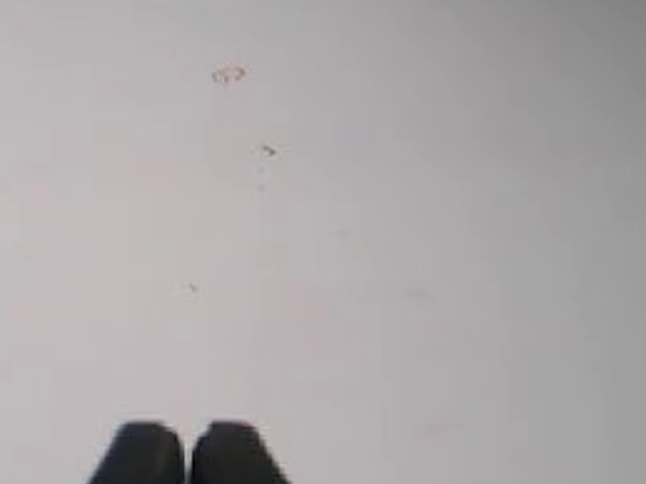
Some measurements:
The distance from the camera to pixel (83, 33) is 59cm.
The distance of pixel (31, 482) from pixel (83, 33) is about 30cm.
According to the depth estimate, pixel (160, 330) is 41cm from the camera.
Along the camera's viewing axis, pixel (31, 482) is 35cm out.
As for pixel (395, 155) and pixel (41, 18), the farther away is pixel (41, 18).
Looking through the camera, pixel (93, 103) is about 54cm away.
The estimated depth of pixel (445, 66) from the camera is 59cm.
